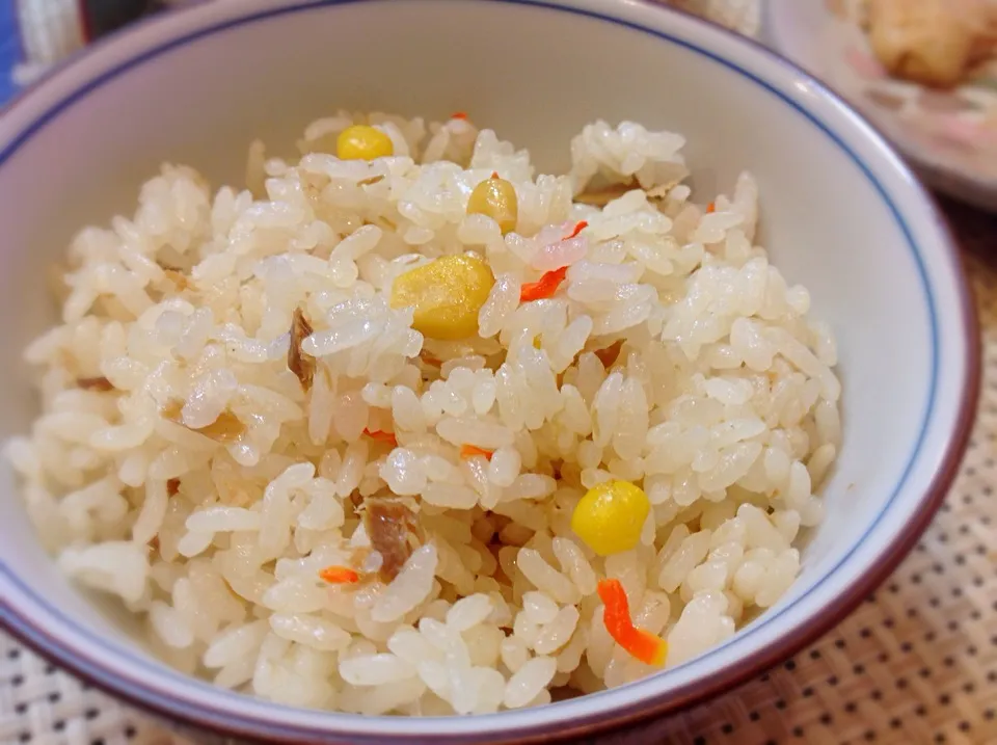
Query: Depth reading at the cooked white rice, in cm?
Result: The camera is 16.5 centimeters from the cooked white rice.
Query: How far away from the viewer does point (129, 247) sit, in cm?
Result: Close to 19.1 centimeters.
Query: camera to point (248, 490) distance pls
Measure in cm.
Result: The camera is 16.9 centimeters from point (248, 490).
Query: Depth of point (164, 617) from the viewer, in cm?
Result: Somewhere near 16.0 centimeters.
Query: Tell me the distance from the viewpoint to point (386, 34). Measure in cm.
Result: 20.9 centimeters, roughly.
